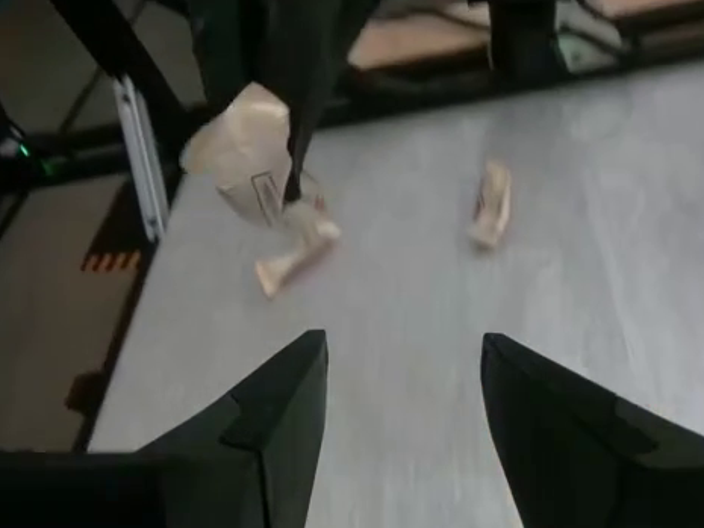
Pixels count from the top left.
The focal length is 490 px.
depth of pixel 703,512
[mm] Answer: about 47 mm
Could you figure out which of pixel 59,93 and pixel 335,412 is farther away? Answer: pixel 59,93
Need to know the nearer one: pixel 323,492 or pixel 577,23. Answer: pixel 323,492
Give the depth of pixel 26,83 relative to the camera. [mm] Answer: about 2896 mm
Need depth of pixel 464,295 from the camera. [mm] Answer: about 353 mm
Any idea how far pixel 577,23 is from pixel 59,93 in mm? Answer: about 3013 mm
